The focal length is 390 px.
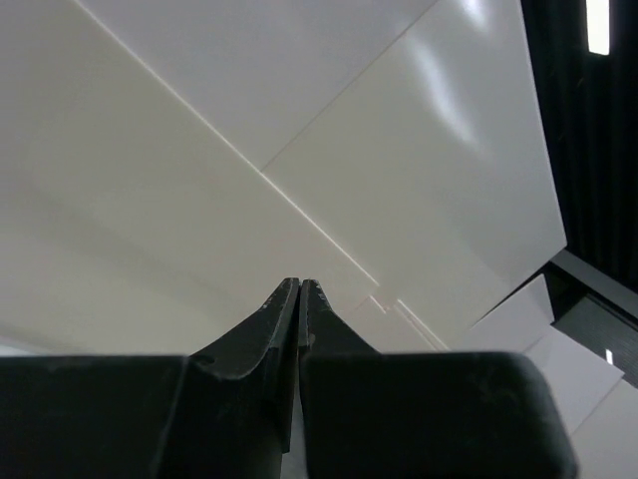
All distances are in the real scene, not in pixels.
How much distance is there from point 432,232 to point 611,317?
394.9cm

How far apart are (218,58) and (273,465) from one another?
2.152 feet

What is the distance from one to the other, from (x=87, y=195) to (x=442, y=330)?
1199 millimetres

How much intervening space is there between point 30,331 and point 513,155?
1163 mm

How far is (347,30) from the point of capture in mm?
666

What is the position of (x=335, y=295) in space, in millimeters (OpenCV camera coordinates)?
(64, 136, 1047)

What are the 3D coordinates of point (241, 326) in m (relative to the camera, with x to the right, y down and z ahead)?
(-0.017, 0.020, 0.095)

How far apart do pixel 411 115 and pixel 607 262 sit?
4.158 metres

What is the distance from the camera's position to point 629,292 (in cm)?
384.9

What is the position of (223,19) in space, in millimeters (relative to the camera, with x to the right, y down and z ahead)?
(-135, -347, 593)

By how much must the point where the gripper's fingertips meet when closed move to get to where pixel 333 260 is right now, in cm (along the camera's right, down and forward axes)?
(5.9, 2.3, 81.7)

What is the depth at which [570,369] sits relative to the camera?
6.492 feet

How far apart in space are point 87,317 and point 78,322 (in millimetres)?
18

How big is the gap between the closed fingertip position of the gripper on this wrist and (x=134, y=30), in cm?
57.2

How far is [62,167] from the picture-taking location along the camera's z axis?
0.569 metres

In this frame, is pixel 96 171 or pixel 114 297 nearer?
pixel 96 171

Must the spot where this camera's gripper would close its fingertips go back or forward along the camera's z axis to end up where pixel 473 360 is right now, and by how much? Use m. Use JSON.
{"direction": "back", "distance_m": 0.115}

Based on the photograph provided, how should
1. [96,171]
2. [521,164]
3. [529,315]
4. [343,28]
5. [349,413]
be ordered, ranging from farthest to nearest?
[529,315] → [521,164] → [343,28] → [96,171] → [349,413]

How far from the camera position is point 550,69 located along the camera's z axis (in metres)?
2.942

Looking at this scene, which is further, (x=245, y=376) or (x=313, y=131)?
(x=313, y=131)

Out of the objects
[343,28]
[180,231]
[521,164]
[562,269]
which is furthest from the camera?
[562,269]

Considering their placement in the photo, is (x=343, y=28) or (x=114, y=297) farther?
(x=114, y=297)

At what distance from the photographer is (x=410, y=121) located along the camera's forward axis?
2.635 ft

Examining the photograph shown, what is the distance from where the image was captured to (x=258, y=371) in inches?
2.50

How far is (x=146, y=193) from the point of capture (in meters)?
0.649

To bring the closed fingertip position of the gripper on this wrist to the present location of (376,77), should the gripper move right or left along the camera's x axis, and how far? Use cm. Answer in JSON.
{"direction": "right", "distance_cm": 12.5}

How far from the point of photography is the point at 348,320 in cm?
112.5
